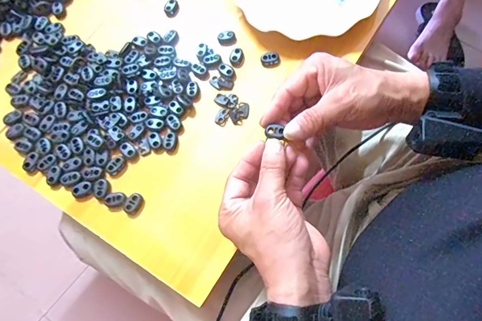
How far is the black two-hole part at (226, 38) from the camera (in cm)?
43.1
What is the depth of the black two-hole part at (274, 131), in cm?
33.9
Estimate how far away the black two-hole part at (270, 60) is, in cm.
42.1
